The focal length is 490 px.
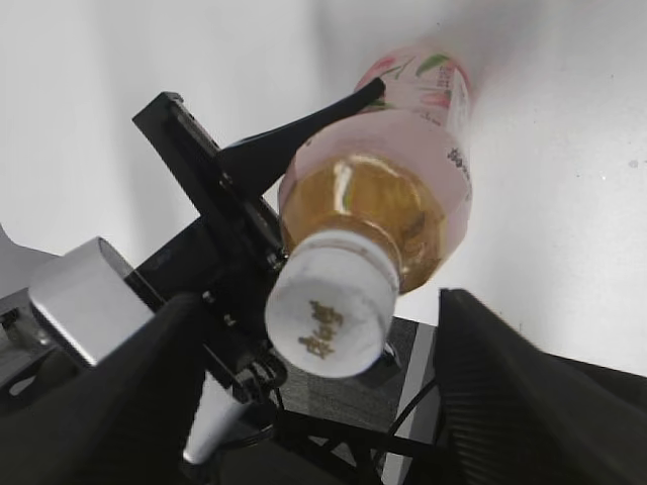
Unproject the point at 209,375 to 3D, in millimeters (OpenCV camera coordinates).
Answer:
(-37, 48, 157)

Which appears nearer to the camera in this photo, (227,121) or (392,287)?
(392,287)

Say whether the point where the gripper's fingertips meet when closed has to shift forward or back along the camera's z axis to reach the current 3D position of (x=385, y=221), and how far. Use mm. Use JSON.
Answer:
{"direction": "forward", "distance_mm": 23}

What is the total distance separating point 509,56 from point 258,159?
161 mm

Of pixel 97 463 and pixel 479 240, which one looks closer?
pixel 97 463

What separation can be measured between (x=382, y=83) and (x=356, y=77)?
120 millimetres

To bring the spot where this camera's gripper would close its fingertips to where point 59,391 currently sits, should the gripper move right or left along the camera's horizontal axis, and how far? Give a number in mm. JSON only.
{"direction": "left", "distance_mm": 41}

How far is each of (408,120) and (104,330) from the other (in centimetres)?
11.7

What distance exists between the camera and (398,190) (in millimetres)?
146

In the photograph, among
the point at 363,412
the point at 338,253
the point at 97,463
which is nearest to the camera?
the point at 97,463

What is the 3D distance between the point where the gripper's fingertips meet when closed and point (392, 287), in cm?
2.1

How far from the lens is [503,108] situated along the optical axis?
11.40 inches

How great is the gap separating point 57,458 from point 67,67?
487 millimetres

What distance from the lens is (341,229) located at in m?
0.134

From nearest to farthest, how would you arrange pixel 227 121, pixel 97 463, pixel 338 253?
pixel 97 463 < pixel 338 253 < pixel 227 121

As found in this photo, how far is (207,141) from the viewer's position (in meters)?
0.227

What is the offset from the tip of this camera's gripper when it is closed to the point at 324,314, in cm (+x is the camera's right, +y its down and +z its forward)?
(0.1, -0.3, -0.1)

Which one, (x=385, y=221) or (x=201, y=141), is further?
(x=201, y=141)

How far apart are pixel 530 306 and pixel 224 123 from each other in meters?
0.263

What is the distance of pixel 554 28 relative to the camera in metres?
0.262

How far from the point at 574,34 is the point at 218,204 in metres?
0.201

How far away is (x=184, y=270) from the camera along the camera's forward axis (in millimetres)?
213

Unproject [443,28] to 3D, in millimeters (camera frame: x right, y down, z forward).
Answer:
(68, -113, 289)

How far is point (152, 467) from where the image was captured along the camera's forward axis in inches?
3.44

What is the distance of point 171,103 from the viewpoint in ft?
0.726

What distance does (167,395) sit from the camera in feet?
0.311

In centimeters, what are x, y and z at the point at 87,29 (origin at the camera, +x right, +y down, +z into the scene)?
(-20.6, -16.8, 43.3)
